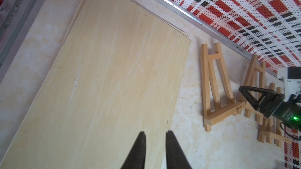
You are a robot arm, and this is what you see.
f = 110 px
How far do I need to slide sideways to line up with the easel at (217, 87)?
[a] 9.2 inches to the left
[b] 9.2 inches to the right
b

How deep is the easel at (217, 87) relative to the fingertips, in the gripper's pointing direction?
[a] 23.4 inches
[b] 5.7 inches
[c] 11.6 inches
c

